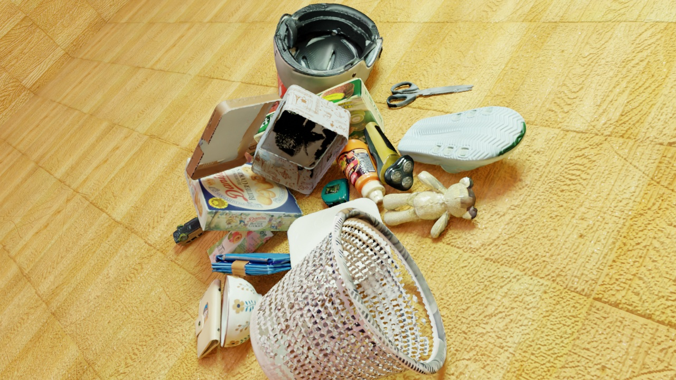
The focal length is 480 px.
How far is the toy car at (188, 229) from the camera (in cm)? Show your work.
Opposite edges: (173, 239), (200, 225)
True span ≈ 6.4 cm
Span in pixels = √((200 - 173)² + (239 - 225)²) = 30 px
Depth = focal length × true span / span in pixels = 480 × 6.4 / 30 = 102.4 cm
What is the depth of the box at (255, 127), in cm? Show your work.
Opposite edges: (263, 95), (248, 154)
True span ≈ 13.5 cm
Span in pixels = √((263 - 248)² + (154 - 95)²) = 61 px
Depth = focal length × true span / span in pixels = 480 × 13.5 / 61 = 106.2 cm
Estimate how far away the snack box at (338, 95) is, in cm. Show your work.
Opposite edges: (256, 142), (370, 95)
True span ≈ 24.6 cm
Span in pixels = √((370 - 256)² + (142 - 95)²) = 123 px
Depth = focal length × true span / span in pixels = 480 × 24.6 / 123 = 96.0 cm
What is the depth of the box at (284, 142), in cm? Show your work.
Opposite edges: (198, 141), (347, 141)
True span ≈ 26.5 cm
Span in pixels = 347 - 198 = 149 px
Depth = focal length × true span / span in pixels = 480 × 26.5 / 149 = 85.4 cm
